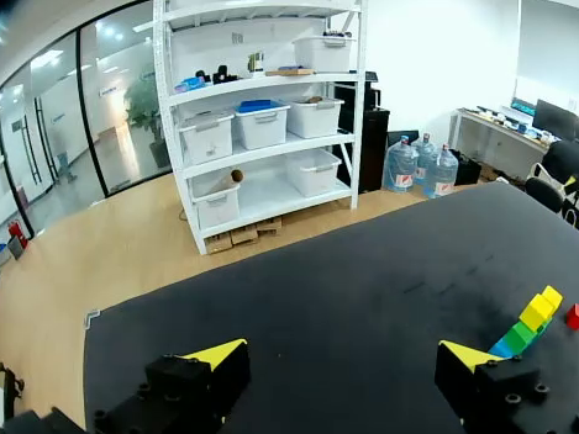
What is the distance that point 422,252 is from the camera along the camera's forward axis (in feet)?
1.341

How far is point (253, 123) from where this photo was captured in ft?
4.391

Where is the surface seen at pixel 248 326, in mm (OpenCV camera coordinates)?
(-58, 141, 321)

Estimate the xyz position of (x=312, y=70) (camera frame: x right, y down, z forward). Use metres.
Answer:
(0.089, -0.808, 1.269)

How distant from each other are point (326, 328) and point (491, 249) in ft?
1.208

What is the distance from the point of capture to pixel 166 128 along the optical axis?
1.166m

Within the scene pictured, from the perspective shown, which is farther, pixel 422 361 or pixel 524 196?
pixel 524 196

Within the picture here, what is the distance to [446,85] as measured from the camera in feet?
6.608

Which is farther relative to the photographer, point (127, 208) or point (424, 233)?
point (127, 208)

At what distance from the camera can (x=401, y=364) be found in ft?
0.812

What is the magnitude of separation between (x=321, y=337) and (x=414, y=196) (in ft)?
6.428

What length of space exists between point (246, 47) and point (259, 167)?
891mm

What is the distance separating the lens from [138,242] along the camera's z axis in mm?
1782

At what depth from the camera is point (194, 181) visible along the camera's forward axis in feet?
5.273

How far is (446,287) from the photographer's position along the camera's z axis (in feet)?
1.096

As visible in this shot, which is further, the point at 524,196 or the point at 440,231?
the point at 524,196

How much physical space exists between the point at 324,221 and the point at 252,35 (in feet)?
4.635

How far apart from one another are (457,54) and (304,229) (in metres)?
2.329

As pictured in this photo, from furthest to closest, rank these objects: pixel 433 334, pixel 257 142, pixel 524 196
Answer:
pixel 257 142 → pixel 524 196 → pixel 433 334

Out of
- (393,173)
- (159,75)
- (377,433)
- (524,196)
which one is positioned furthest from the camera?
(393,173)

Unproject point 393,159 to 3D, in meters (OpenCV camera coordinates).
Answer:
(0.820, -0.486, 1.961)

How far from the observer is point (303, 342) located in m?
0.293

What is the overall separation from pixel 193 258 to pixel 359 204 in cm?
125.2
